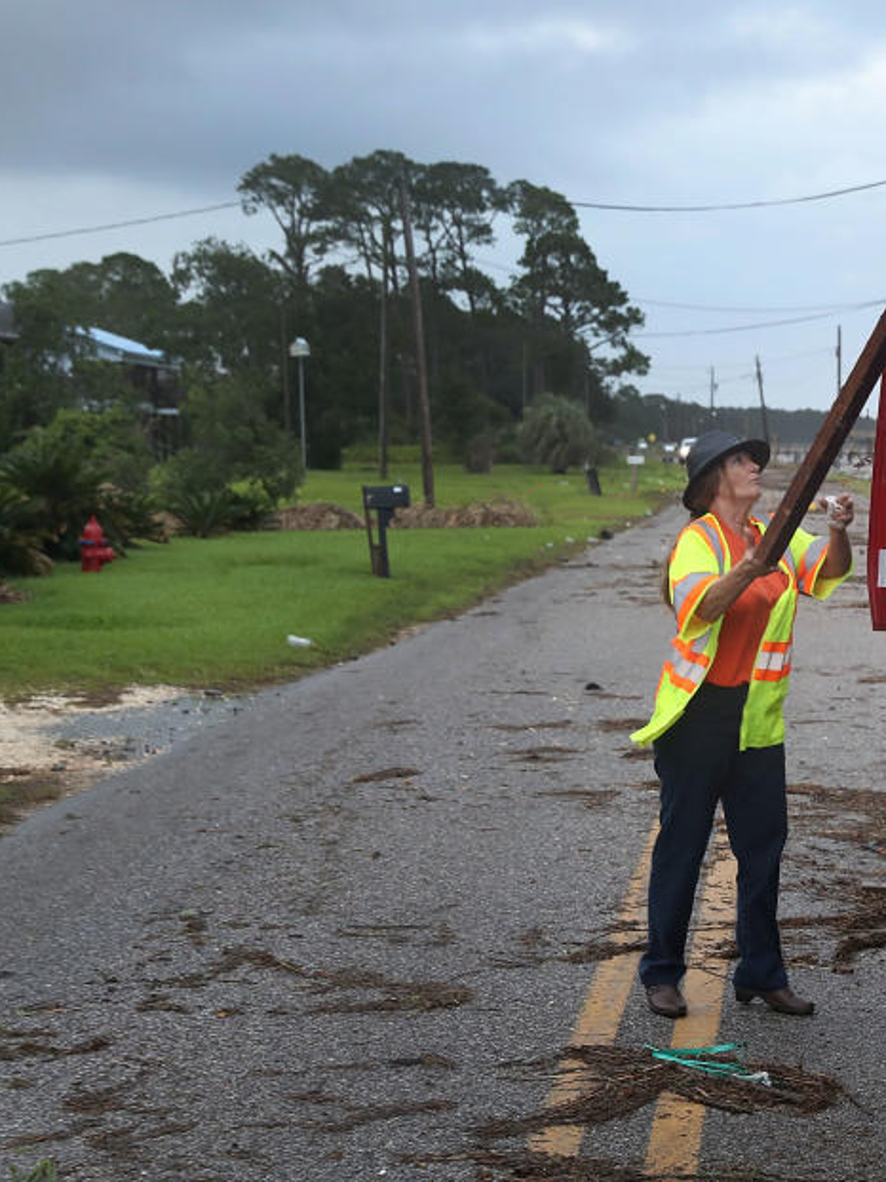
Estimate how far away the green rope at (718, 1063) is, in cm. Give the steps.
Edge pixels: (649, 1052), (770, 1074)
Real span ~ 34.5 cm
Span in pixels = sqrt((770 - 649)**2 + (1074 - 1052)**2) = 123 px
Focal length ~ 1750 px
Distance from the camera = focal length * real span / span in pixels = 1750 * 34.5 / 123 = 490.9 cm
